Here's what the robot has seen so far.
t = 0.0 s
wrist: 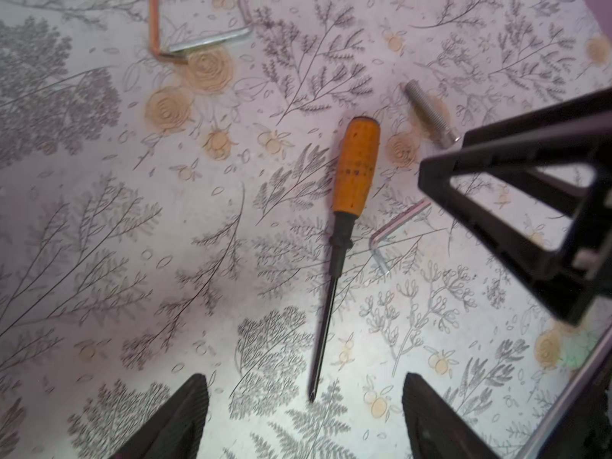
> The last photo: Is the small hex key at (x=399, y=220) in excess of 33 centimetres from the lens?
nope
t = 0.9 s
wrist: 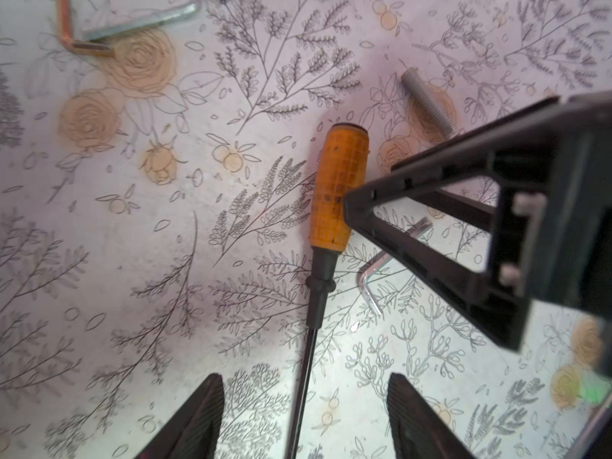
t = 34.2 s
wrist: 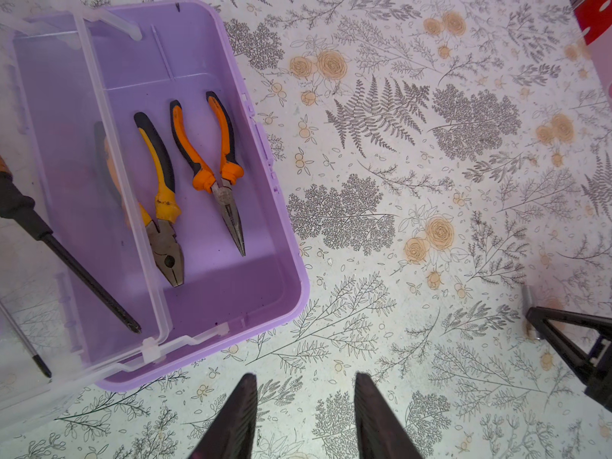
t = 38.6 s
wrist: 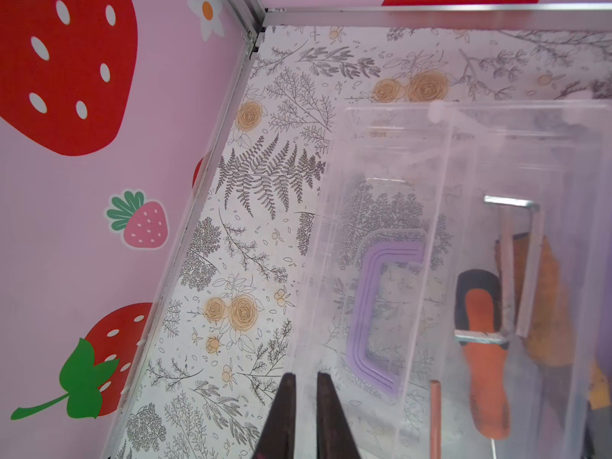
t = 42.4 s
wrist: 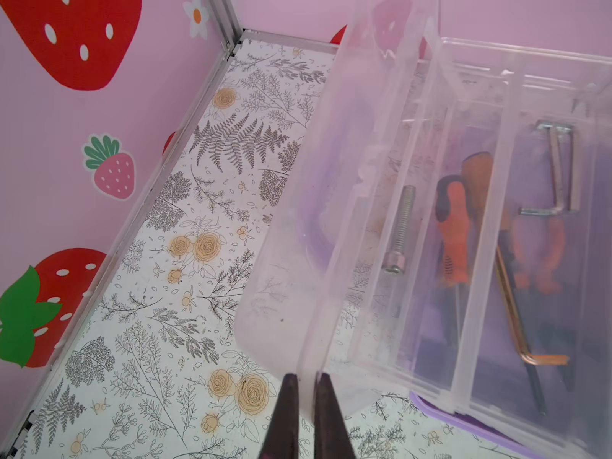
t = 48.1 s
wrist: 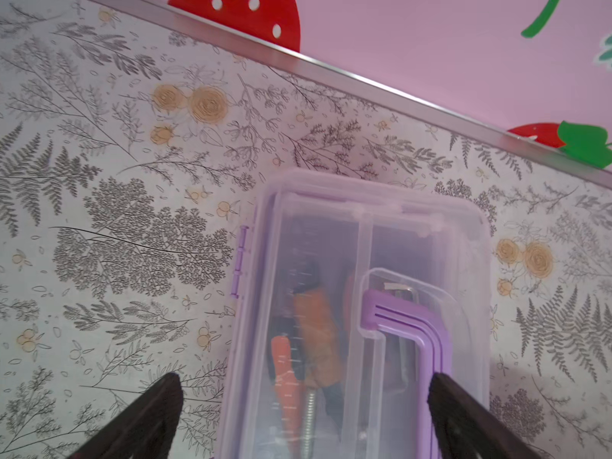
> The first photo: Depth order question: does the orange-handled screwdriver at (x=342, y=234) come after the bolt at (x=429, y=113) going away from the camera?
nope
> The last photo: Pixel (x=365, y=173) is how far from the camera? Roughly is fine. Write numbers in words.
twenty-nine centimetres
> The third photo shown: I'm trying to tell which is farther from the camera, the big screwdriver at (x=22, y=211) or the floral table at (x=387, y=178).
the floral table
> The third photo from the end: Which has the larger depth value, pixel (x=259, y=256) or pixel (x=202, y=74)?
pixel (x=202, y=74)
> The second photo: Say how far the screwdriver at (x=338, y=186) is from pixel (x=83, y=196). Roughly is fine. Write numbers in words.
thirteen centimetres
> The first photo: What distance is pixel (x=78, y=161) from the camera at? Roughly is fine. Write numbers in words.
seventeen centimetres
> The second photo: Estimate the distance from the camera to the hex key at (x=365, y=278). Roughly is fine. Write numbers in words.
sixteen centimetres
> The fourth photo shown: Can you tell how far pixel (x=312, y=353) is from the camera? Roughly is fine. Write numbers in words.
twenty-six centimetres
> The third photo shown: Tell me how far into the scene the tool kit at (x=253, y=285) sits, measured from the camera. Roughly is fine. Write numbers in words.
twenty-six centimetres
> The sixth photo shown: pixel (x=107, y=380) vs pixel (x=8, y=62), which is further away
pixel (x=8, y=62)
